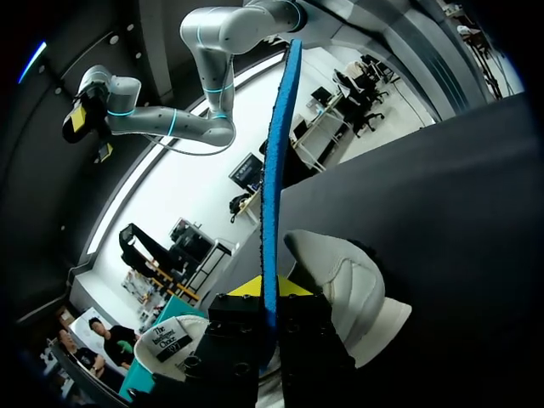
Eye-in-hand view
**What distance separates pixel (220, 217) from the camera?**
2.99 m

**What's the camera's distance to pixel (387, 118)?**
2.16 m

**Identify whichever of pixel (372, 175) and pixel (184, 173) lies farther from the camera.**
pixel (184, 173)

